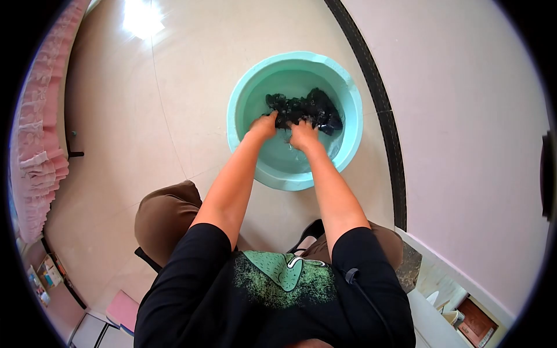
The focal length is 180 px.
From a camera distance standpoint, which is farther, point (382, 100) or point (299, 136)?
point (382, 100)

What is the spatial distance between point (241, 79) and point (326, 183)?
0.342 m

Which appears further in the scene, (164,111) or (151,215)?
(164,111)

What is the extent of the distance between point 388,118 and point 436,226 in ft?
1.647

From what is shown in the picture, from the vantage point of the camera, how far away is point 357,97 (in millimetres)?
451

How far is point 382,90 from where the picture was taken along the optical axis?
545mm

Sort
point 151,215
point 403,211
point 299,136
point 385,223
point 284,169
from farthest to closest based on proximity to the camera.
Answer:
point 385,223
point 403,211
point 284,169
point 299,136
point 151,215

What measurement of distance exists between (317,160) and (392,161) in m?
0.449

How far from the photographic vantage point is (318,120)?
20.90 inches

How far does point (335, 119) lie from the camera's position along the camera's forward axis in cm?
53.1

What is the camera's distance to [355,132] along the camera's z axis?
0.479 meters

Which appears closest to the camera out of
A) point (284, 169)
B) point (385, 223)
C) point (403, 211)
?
point (284, 169)

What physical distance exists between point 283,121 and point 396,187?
0.575 m

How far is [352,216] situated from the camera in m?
0.323

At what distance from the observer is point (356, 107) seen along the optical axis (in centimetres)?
46.1

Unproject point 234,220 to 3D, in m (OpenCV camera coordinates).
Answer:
(-0.089, 0.084, 0.319)

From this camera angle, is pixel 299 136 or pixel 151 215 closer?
pixel 151 215

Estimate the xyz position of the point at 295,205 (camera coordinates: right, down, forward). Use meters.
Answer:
(0.049, 0.112, 0.666)

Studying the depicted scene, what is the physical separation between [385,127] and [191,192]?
737mm

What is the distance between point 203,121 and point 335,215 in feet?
1.735

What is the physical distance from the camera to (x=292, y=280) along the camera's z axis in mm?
252

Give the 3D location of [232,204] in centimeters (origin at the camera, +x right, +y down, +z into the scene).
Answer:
(-9.4, 5.4, 32.7)

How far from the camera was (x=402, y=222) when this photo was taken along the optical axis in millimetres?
688
